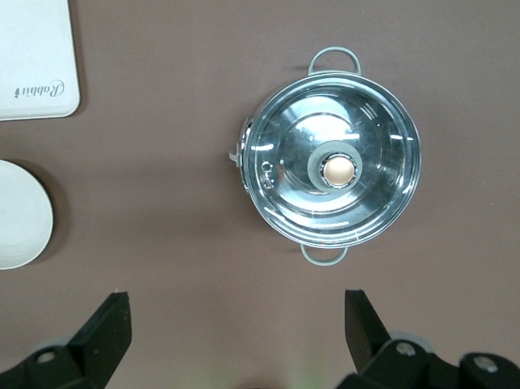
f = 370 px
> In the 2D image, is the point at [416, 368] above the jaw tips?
no
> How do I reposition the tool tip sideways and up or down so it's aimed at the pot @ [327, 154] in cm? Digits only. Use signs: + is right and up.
9.7, 3.8
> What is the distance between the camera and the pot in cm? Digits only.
46.0
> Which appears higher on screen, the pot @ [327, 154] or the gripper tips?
the pot @ [327, 154]
